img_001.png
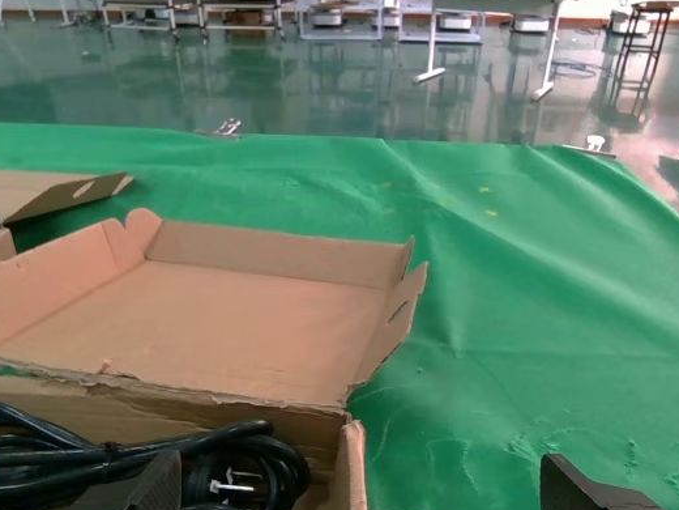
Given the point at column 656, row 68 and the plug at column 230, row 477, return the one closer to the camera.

the plug at column 230, row 477

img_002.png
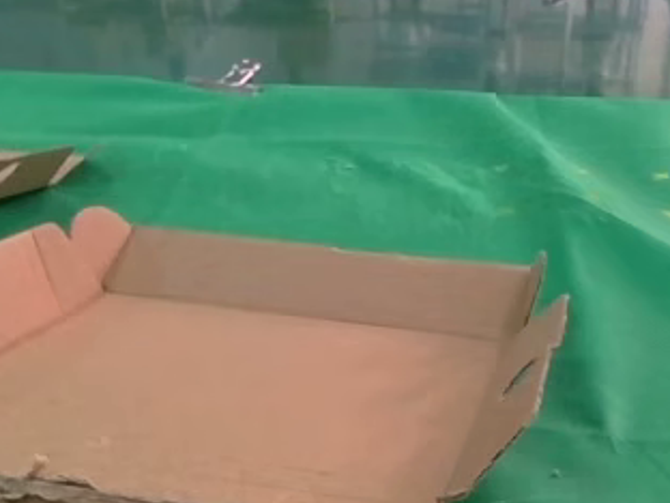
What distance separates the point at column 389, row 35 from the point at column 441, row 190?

~8.5 feet

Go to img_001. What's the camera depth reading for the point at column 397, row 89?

~10.6 feet

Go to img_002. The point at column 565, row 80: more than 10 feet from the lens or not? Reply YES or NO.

NO

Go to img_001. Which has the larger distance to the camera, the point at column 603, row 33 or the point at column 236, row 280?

the point at column 603, row 33

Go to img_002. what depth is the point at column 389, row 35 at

~10.0 feet

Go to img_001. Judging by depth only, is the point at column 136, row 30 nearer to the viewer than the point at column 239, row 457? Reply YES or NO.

NO

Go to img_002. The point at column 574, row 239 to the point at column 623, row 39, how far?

~8.7 feet

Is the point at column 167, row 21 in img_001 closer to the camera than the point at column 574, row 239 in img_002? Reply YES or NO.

NO

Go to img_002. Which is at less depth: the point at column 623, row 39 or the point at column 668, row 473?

the point at column 668, row 473

